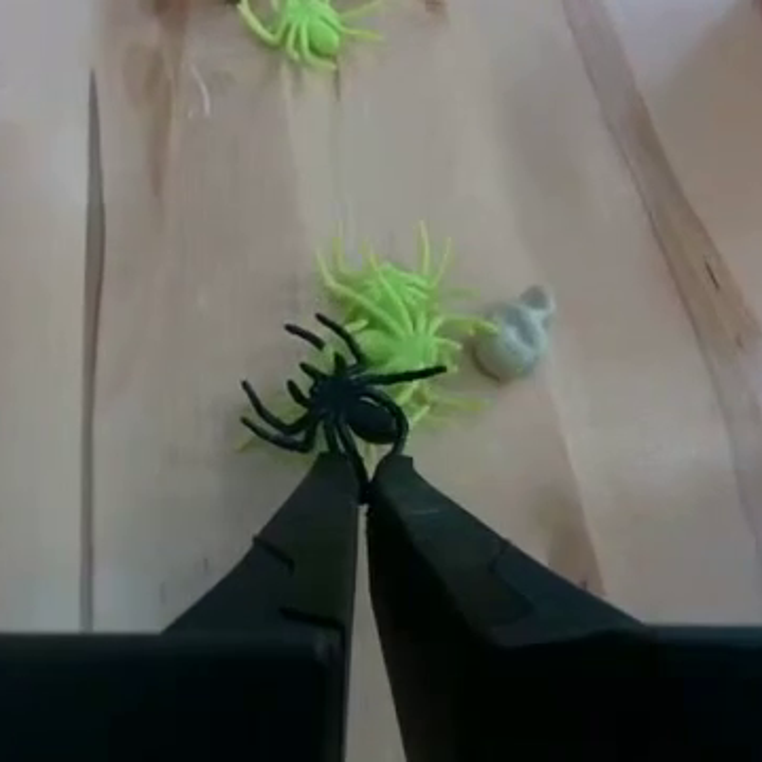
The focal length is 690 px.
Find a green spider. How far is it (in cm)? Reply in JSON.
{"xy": [307, 32], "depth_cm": 16.2}
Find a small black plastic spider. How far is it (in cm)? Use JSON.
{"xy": [350, 409], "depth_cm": 12.2}
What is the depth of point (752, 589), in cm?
12.0
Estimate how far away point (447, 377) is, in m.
0.13
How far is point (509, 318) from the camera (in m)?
0.13
